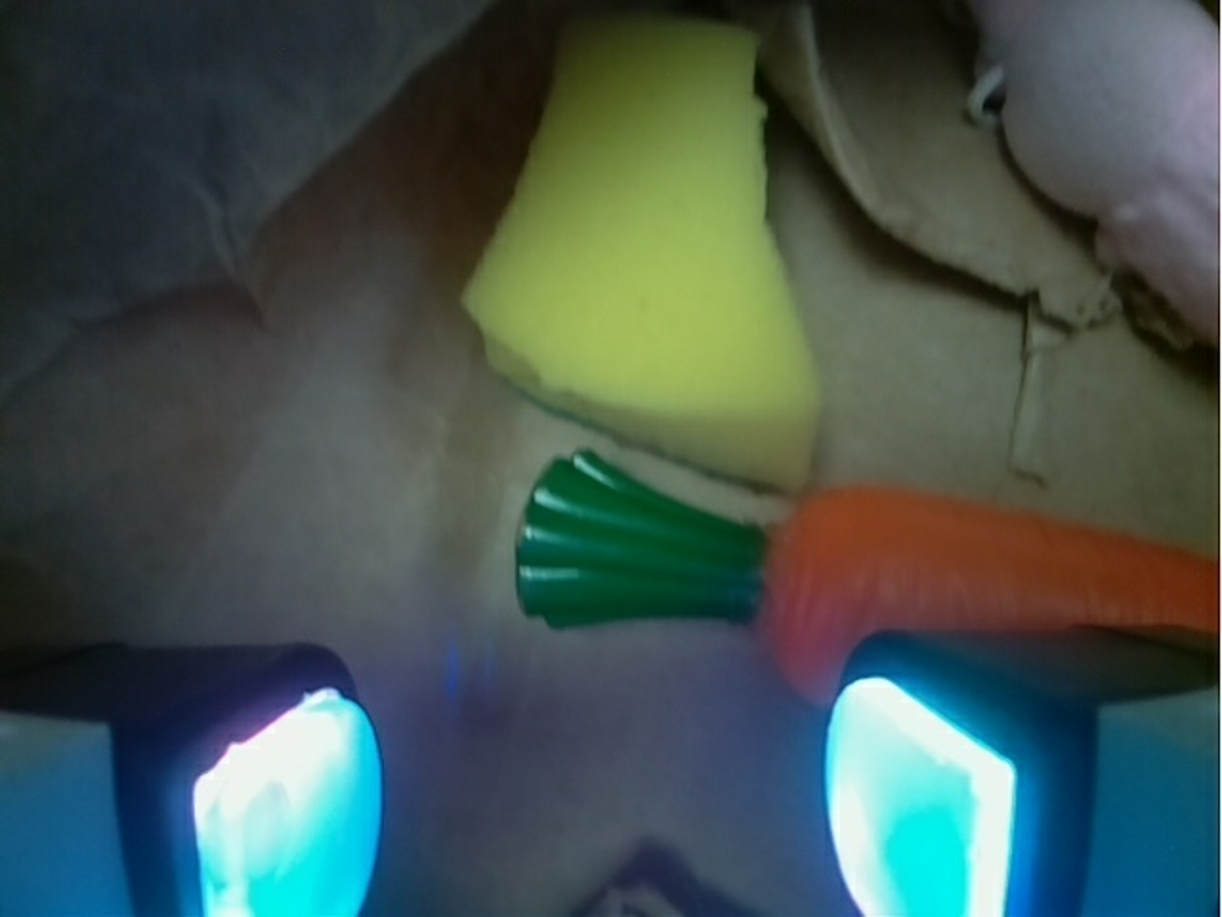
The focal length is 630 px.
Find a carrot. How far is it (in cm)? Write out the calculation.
Position in the image: (867, 558)
Opposite edges: (518, 556), (1119, 626)
Size in the image = sqrt((1119 - 518)^2 + (626 - 556)^2) = 605 px
Physical size: about 7.0 cm
Depth = focal length * physical size / size in the image = 630 * 7.0 / 605 = 7.3 cm
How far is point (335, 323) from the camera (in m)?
0.086
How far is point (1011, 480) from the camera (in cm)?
9.1
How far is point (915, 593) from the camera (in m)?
0.069
